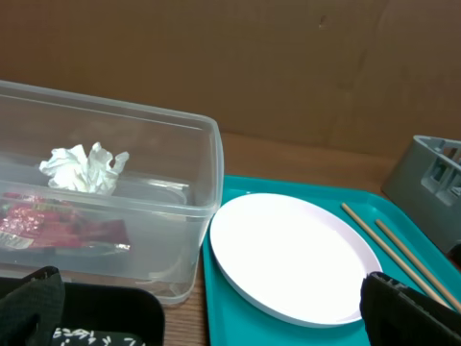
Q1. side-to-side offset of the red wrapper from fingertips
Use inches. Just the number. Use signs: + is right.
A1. -5.5

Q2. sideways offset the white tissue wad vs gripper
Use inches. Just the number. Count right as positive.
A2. -5.5

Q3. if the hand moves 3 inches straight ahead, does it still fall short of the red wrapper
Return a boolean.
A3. true

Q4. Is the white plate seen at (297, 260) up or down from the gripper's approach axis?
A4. down

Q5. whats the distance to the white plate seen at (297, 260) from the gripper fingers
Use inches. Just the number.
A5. 10.5

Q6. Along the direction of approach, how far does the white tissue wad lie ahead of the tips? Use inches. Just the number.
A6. 8.8

